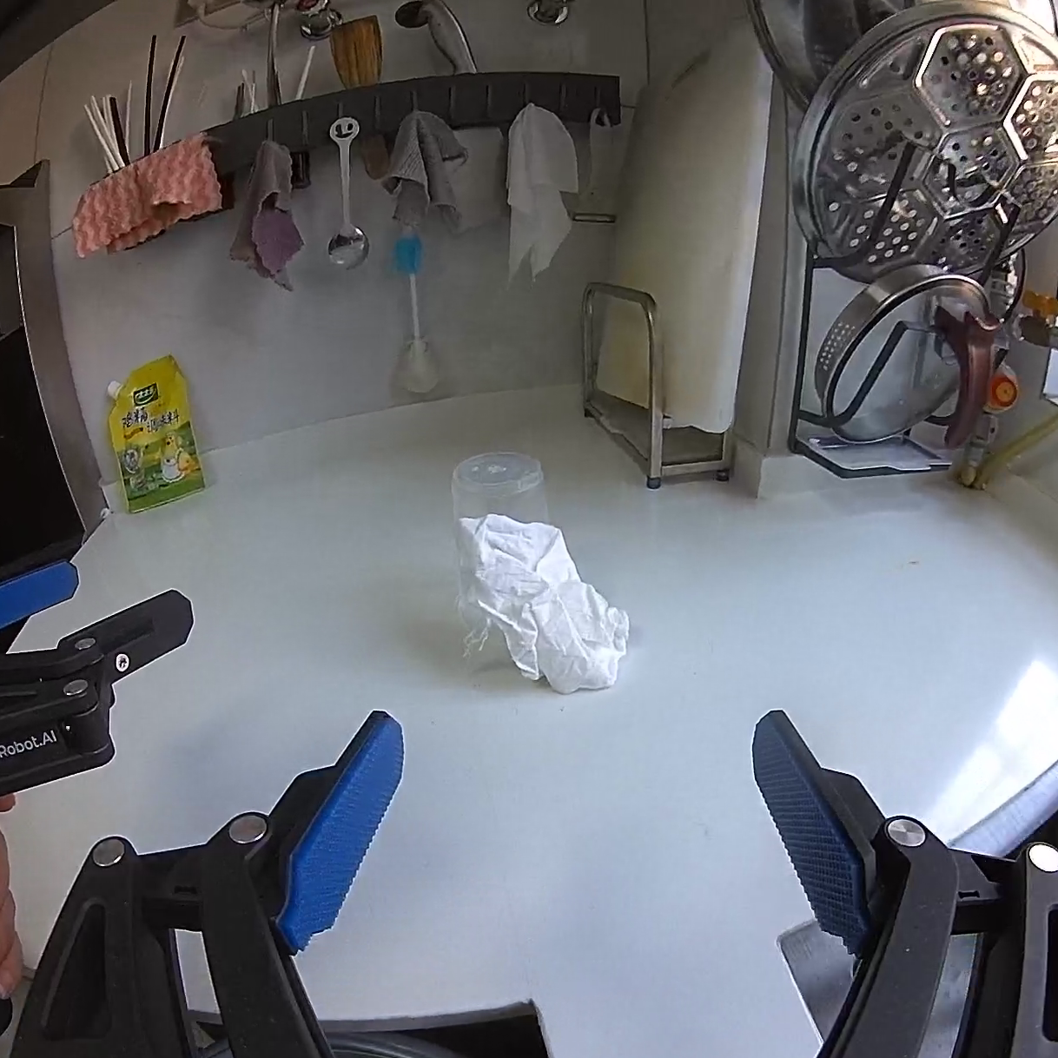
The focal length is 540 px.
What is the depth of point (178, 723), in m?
0.251
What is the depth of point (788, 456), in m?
0.435
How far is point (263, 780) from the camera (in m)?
0.227
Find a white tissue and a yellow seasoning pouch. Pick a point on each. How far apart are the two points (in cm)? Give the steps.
White tissue: pixel (519, 582), depth ≈ 26.6 cm
Yellow seasoning pouch: pixel (152, 429), depth ≈ 47.8 cm
Offset in the image plane ≈ 53.1 cm
Depth offset = 47.8 - 26.6 = 21.2 cm
Straight-line distance = √(offset in the image plane² + depth offset²) = √(53.1² + 21.2²) = 57.2 cm
